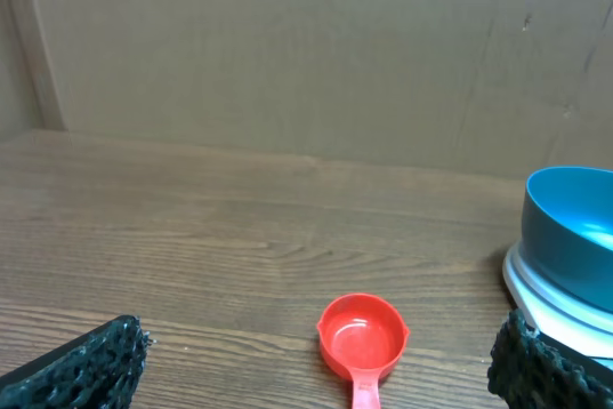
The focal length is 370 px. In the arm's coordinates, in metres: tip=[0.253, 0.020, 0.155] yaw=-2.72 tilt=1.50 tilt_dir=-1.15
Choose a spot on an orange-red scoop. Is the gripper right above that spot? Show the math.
Orange-red scoop: pixel (363, 330)
Spot straight below the gripper: below the picture
Gap right in the picture: about 0.045 m
Gap up in the picture: about 0.144 m
Picture right, in the arm's axes = (cos(yaw), sin(yaw)) = (cos(-2.72), sin(-2.72)) = (-0.912, -0.409)
Picture up, in the arm's axes = (-sin(yaw), cos(yaw)) = (0.409, -0.912)
Move = gap right * picture right + gap up * picture up = 0.045 * (-0.912, -0.409) + 0.144 * (0.409, -0.912) = (0.018, -0.150) m
New position = tip + move = (0.253, 0.020) + (0.018, -0.150) = (0.271, -0.130) m
Length of the move = sqrt(0.018^2 + (-0.150)^2) = 0.151 m
Lined up (within 0.02 m)? 0.151 >= 0.02, so no
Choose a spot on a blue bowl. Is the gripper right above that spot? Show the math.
Blue bowl: pixel (604, 218)
Spot straight below the gripper: below the picture
Gap right in the picture: about 0.297 m
Gap up in the picture: about 0.258 m
Picture right, in the arm's axes = (cos(yaw), sin(yaw)) = (cos(-2.72), sin(-2.72)) = (-0.912, -0.409)
Picture up, in the arm's axes = (-sin(yaw), cos(yaw)) = (0.409, -0.912)
Move = gap right * picture right + gap up * picture up = 0.297 * (-0.912, -0.409) + 0.258 * (0.409, -0.912) = (-0.165, -0.357) m
New position = tip + move = (0.253, 0.020) + (-0.165, -0.357) = (0.088, -0.337) m
Length of the move = sqrt((-0.165)^2 + (-0.357)^2) = 0.393 m
Lined up (within 0.02 m)? 0.393 >= 0.02, so no
